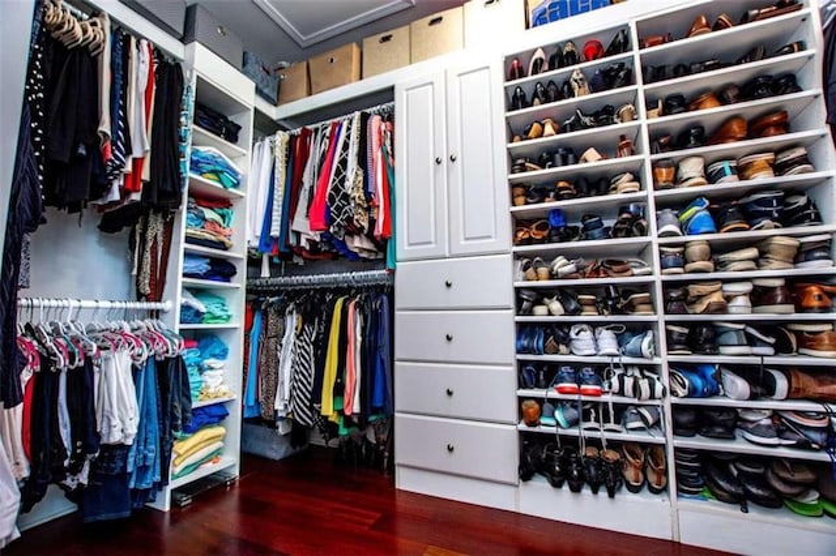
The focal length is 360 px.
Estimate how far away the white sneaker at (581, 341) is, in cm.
156.9
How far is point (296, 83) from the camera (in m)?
2.298
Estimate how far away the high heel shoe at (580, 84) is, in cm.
165.2
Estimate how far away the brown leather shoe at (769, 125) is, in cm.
141.9
